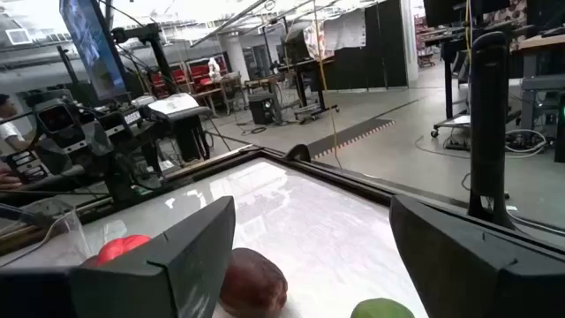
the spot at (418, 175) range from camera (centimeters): 238.1
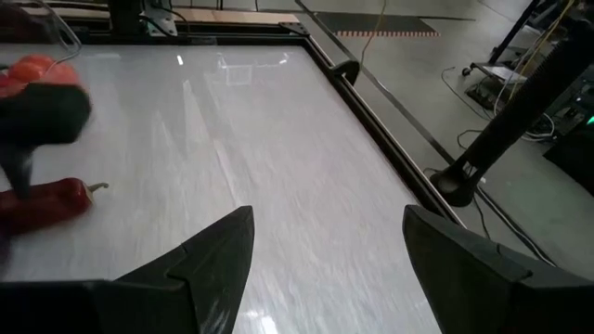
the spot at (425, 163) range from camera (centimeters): 190.7
